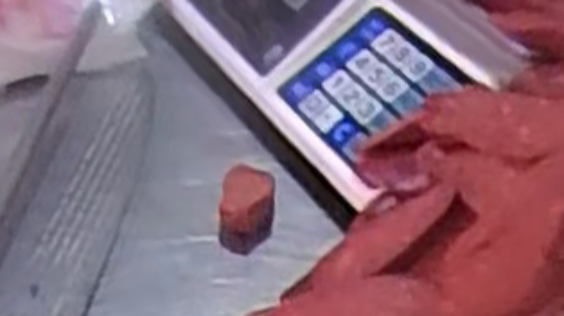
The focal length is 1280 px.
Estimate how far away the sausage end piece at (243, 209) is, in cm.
71.0
